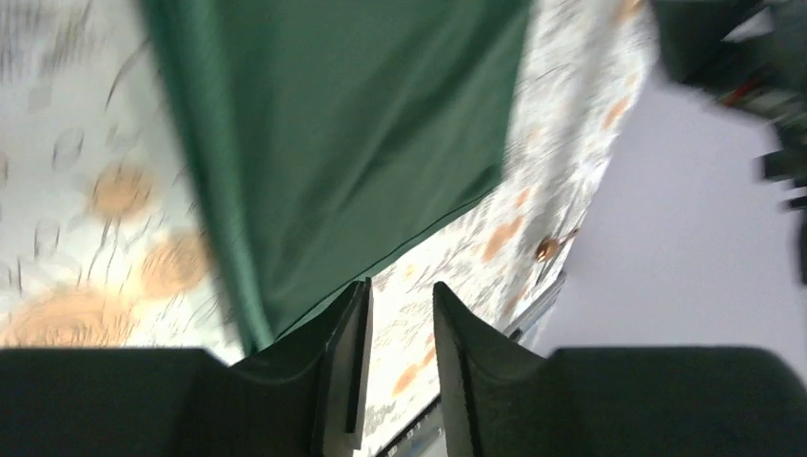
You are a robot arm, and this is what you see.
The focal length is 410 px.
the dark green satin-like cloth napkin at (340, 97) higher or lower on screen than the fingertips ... higher
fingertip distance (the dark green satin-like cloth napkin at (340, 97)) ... 8.9 cm
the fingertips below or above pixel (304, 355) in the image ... above
